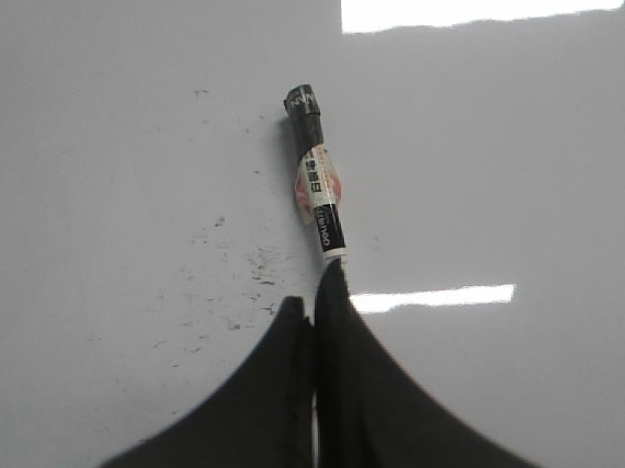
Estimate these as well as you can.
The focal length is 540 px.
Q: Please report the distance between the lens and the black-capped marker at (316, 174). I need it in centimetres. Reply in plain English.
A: From the lens, the black-capped marker at (316, 174) is about 32.4 centimetres away.
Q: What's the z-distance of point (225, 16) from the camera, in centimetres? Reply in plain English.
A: The estimated depth of point (225, 16) from the camera is 37.3 centimetres.
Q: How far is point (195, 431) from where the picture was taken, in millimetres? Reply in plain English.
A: The distance from the camera to point (195, 431) is 69 millimetres.
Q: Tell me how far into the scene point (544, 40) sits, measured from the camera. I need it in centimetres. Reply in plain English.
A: The camera sees point (544, 40) at a depth of 37.5 centimetres.
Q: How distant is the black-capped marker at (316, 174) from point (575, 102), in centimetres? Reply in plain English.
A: A string stretched from point (575, 102) to the black-capped marker at (316, 174) would measure 19.2 centimetres.
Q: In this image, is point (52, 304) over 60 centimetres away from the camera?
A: No.
